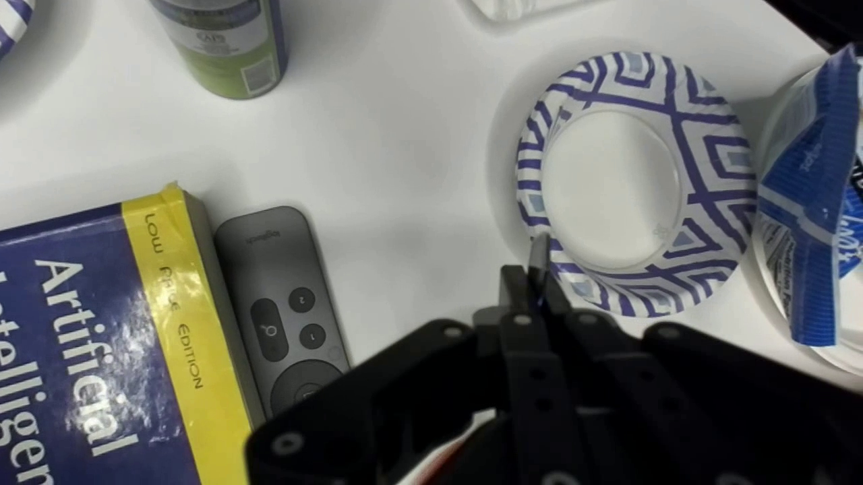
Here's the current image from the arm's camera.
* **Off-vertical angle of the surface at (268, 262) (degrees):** 88
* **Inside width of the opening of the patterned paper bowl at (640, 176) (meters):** 0.134
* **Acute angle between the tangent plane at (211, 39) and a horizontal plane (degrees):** 90
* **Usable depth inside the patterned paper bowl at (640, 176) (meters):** 0.034
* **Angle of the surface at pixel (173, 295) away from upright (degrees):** 89
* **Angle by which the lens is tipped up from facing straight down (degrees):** 13
